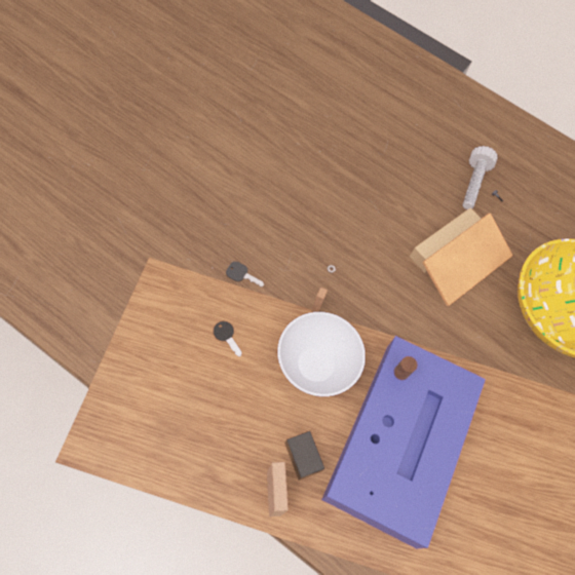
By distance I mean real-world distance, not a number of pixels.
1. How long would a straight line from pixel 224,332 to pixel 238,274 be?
85 millimetres
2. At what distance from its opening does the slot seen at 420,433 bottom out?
14 millimetres
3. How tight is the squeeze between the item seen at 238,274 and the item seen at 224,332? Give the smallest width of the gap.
60 millimetres
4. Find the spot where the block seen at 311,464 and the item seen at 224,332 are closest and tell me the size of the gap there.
123 millimetres
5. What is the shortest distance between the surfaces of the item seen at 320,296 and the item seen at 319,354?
17 millimetres
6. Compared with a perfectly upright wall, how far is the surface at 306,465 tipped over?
90°
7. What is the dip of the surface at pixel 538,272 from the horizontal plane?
49°
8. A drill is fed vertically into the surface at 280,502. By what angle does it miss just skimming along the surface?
89°
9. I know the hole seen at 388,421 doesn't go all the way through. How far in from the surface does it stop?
12 millimetres
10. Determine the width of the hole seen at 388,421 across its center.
15 millimetres
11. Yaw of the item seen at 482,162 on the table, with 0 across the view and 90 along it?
68°
